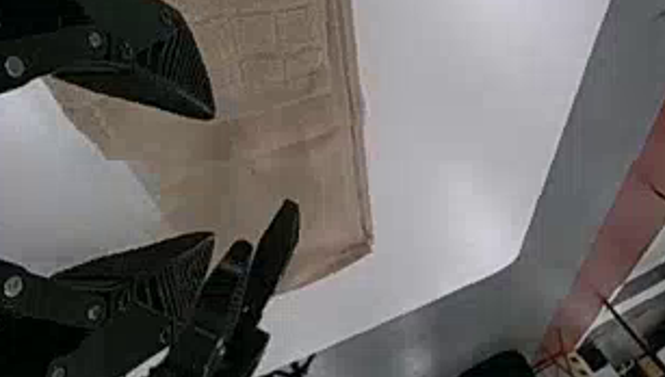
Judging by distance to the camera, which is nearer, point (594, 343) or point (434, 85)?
point (434, 85)

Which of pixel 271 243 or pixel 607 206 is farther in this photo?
pixel 607 206

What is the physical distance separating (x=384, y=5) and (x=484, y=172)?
10.71 inches

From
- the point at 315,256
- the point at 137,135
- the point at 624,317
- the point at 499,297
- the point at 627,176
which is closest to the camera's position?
the point at 137,135

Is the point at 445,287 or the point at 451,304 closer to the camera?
the point at 445,287

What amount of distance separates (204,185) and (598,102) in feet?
7.134

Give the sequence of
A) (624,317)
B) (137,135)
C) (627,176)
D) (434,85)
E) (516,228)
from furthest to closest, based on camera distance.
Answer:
(624,317)
(627,176)
(516,228)
(434,85)
(137,135)

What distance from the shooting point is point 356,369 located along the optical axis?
339.8 centimetres

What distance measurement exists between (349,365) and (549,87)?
10.190 ft

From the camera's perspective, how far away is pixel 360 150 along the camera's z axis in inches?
17.20

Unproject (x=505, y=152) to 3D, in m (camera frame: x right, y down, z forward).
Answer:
(0.200, -0.041, 0.525)

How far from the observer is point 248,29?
0.300 metres

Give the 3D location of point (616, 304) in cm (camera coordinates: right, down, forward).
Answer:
(324.1, 132.9, 508.2)

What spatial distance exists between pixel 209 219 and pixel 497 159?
1.054 feet

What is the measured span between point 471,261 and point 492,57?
1.220 feet

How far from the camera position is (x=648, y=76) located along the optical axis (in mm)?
2061

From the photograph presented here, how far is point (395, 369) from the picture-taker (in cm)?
374.7

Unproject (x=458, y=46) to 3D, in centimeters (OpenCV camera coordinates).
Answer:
(10.7, -12.1, 38.8)

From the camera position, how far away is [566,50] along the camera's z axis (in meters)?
0.435

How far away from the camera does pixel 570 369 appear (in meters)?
5.459

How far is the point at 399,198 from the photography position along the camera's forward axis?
51.7cm

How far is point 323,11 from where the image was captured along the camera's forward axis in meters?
0.310

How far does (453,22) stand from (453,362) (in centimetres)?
438.0
